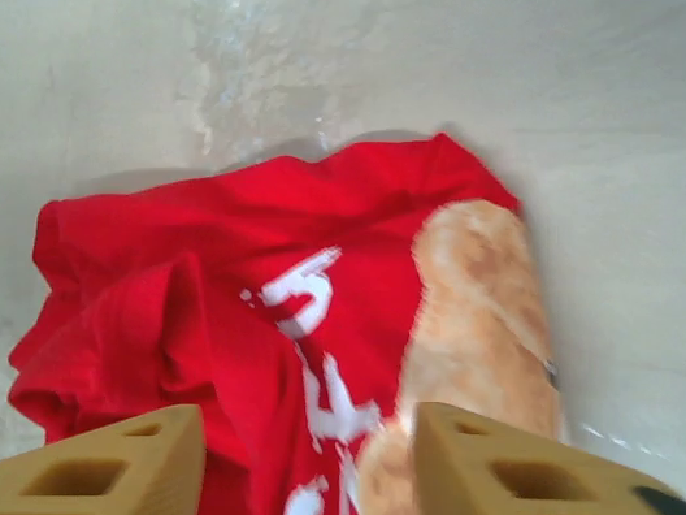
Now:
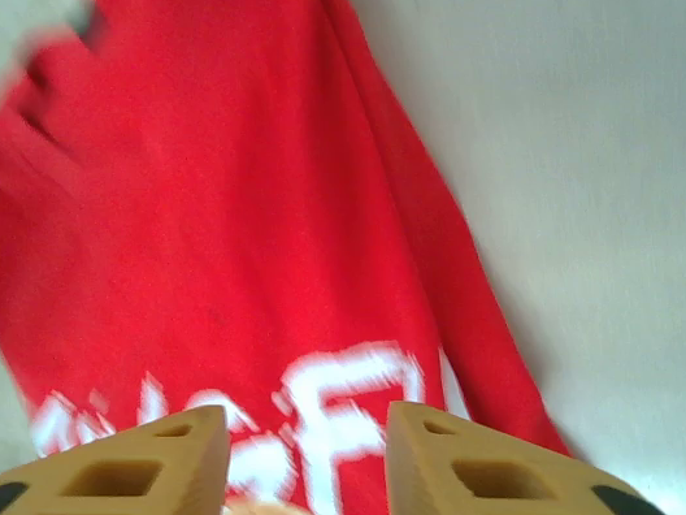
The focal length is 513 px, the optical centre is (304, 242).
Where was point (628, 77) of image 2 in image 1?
out of view
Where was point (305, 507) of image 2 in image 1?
hidden
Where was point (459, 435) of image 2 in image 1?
on the gripper
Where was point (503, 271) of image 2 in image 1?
out of view
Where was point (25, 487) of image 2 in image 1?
on the gripper
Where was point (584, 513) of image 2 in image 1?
on the gripper
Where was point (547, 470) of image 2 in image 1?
on the gripper
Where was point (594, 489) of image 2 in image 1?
on the gripper
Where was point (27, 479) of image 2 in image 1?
on the gripper
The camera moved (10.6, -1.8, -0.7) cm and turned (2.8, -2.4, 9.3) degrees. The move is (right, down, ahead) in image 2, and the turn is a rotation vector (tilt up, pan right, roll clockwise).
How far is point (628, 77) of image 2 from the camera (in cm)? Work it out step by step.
Same point in image 1: out of view, so can't triangulate
Estimated depth ≈ 14.5 cm
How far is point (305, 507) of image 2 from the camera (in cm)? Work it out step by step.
Same point in image 1: hidden, so can't triangulate
Estimated depth ≈ 18.3 cm
